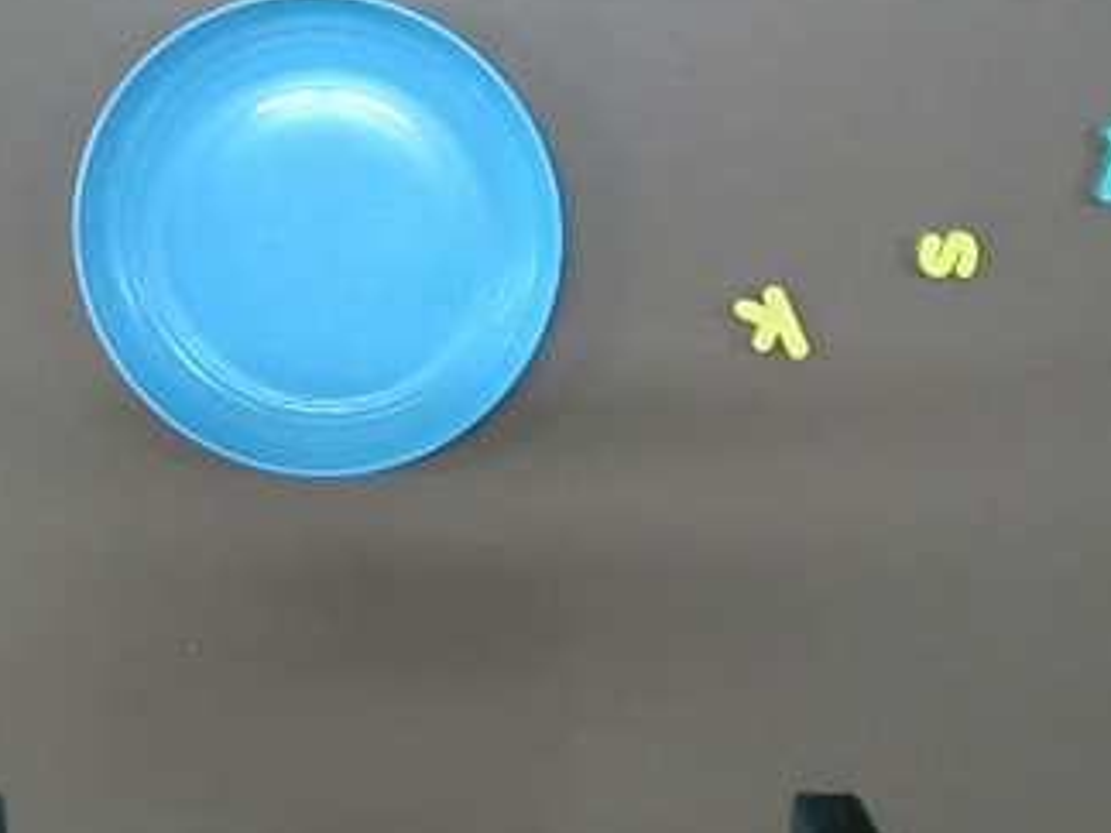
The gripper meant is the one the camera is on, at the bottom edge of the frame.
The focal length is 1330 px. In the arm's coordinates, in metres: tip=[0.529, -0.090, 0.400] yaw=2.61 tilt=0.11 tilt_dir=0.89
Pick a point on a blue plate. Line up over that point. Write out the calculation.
Blue plate: at (313, 234)
Spot straight below the gripper: (477, 284)
Offset right in the picture ≈ -0.067 m
Offset up in the picture ≈ 0.022 m
Picture right, in the arm's axes = (cos(yaw), sin(yaw)) = (cos(2.61), sin(2.61)) = (-0.862, 0.507)
Picture up, in the arm's axes = (-sin(yaw), cos(yaw)) = (-0.507, -0.862)
Move = offset right × picture right + offset up × picture up = -0.067 × (-0.862, 0.507) + 0.022 × (-0.507, -0.862) = (0.047, -0.053) m
New position = tip + move = (0.529, -0.090) + (0.047, -0.053) = (0.576, -0.143) m
Length of the move = √(0.047² + (-0.053)²) = 0.071 m
Lined up already (within 0.02 m)? 0.071 ≥ 0.02, so no
